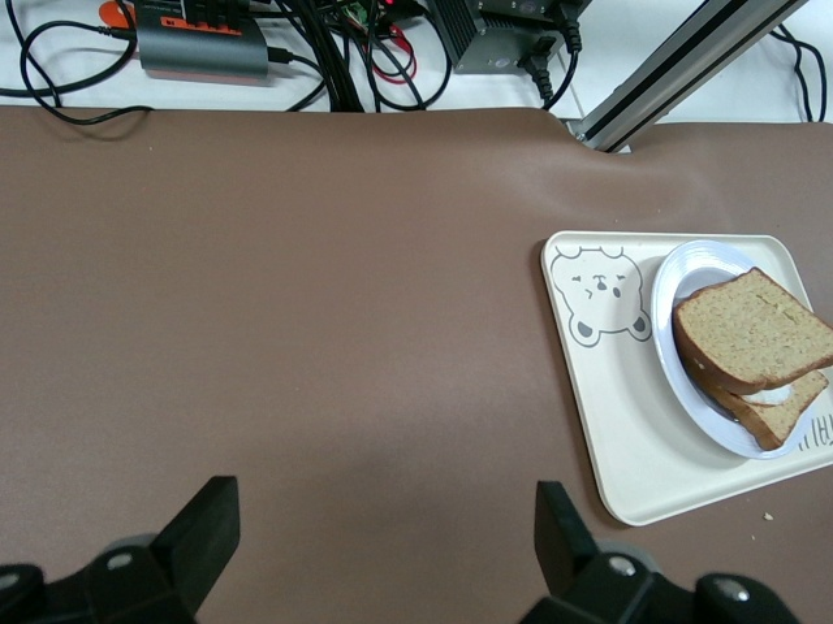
**Ignoring left-right and up-down, how far ahead of the fingers along the gripper's axis is the tray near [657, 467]? Answer in a sentence.**
The approach-axis offset between the TCP and the tray is 27.8 cm.

**The slice near [742, 330] is the target. How far do I shift sideways and vertically to align? Answer in a sentence.**
In its own frame, the gripper should go toward the slice near [742, 330] by 30.7 cm to the right and 2.4 cm up.

**Relative to the hand, does the tray fall on the left or right? Answer in a sentence.**
In the photo, the tray is found to the right of the gripper.

**The slice near [742, 330] — how far ahead of the fingertips along the approach axis? Answer in a sentence.**
The approach depth from the fingertips to the slice near [742, 330] is about 30.2 cm.

